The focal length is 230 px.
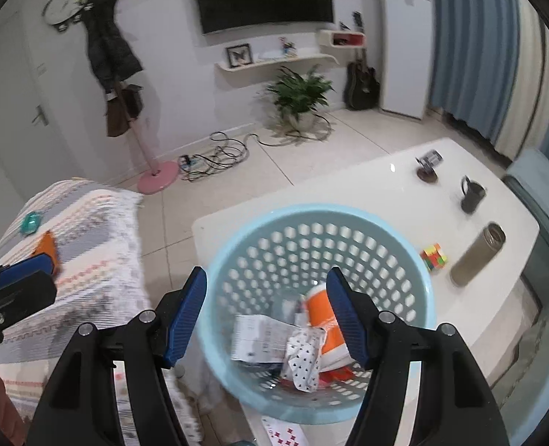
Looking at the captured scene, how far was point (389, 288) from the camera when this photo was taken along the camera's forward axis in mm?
287

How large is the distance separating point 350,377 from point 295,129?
5.743 feet

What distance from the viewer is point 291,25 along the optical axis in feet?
4.134

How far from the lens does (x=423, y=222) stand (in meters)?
0.560

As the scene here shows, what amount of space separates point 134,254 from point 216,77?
1640 millimetres

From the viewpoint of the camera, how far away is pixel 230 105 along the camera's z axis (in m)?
1.588

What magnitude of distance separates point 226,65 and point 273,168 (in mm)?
876

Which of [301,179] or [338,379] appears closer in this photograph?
[338,379]

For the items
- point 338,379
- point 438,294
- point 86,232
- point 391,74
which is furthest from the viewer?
point 391,74

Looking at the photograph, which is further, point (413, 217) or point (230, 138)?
point (230, 138)

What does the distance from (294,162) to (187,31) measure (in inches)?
48.39

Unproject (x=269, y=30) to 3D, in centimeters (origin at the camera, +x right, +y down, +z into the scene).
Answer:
(-2.2, -144.5, 124.1)

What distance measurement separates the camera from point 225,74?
139.2 cm

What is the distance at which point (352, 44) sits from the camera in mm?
1407

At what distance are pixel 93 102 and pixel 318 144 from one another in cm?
171.6

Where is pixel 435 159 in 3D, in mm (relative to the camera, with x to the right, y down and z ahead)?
(565, -217, 623)

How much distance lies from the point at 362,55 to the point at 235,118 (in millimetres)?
1357

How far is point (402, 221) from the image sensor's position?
57.4 centimetres

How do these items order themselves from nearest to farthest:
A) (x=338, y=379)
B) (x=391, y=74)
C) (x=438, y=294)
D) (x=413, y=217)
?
(x=338, y=379), (x=438, y=294), (x=413, y=217), (x=391, y=74)

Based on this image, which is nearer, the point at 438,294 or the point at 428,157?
the point at 438,294

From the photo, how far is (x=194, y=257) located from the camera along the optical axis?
1058 millimetres

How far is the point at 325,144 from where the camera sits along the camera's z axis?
1.557m

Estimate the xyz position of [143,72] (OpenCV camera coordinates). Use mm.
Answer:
(-901, -1042, 1116)
